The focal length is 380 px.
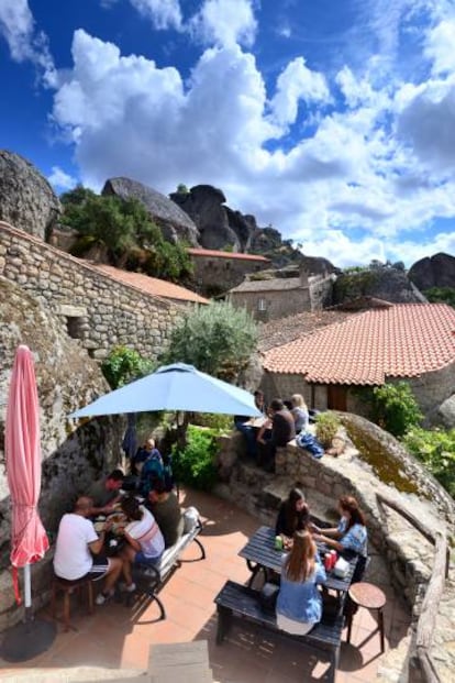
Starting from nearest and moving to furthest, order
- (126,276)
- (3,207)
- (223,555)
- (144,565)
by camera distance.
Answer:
(144,565)
(223,555)
(3,207)
(126,276)

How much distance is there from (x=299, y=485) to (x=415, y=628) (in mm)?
3573

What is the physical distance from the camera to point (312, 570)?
3770 mm

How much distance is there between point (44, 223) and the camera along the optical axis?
17938 mm

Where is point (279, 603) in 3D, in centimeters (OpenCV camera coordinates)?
(52, 262, 379)

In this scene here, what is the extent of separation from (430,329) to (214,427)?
14024 mm

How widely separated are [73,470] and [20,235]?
6.03 m

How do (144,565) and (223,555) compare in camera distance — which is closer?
(144,565)

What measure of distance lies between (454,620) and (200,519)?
389cm

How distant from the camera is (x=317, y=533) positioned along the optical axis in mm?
5035

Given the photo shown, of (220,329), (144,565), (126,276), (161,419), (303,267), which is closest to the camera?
(144,565)

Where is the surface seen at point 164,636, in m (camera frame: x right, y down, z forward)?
(-0.70, 3.26, 4.18)

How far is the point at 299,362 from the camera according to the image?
17219 millimetres

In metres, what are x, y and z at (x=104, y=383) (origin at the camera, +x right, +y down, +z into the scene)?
(-2.46, 0.84, 7.57)

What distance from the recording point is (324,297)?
35.4 metres

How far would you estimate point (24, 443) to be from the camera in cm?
393

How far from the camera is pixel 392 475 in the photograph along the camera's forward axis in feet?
24.3

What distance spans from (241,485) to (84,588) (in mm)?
3491

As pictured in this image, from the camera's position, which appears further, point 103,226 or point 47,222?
point 103,226

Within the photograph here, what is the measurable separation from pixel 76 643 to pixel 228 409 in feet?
10.5

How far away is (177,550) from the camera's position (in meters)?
4.98

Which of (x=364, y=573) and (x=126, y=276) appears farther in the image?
(x=126, y=276)

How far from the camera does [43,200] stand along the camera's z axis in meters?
17.5
